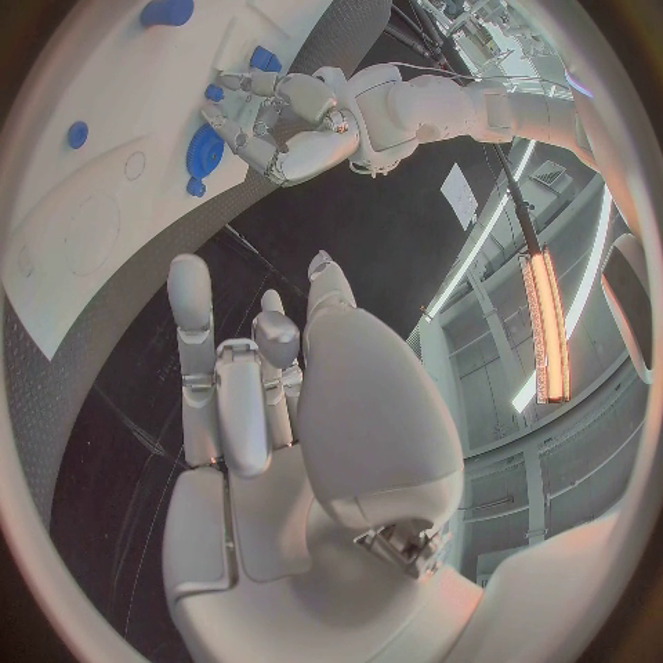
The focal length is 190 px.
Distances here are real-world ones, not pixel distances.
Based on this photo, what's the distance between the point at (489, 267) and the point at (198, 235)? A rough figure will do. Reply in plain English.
3892 mm or so.
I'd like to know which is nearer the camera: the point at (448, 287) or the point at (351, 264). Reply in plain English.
The point at (351, 264) is nearer.
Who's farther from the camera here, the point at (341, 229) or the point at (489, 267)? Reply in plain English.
The point at (489, 267) is the farther one.
